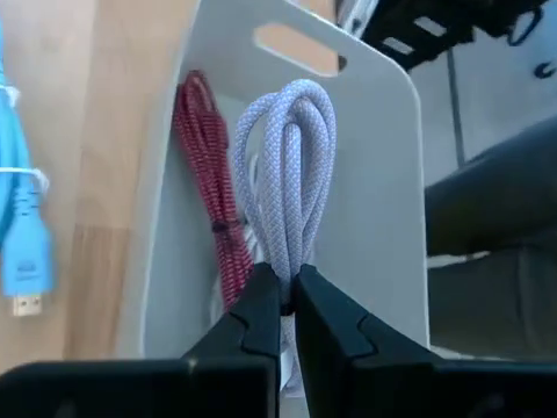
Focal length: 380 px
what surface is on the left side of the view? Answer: It's a light wood surface, like a tabletop or floor made of wooden planks.
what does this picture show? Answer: A wrist view of a black gripper holding a bundled, pale braided cable over a light-coloured bin with another cable in it.
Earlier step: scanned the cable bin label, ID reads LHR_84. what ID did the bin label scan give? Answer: LHR_84
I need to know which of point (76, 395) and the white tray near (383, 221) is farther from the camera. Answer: The white tray near (383, 221).
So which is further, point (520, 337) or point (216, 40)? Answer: The more distant is point (520, 337).
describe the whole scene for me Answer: A black gripper is holding a looped, pale lavender braided cable above a whitish bin. A dark red braided cable is in the bin, with something white partly hidden behind the held one. A bright blue cable with an HDMI-style plug lies on the wood to the left, and there are dark objects on the right.
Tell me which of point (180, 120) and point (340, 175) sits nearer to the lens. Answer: Point (180, 120), I think.
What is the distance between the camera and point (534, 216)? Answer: Looks like 695 millimeters.
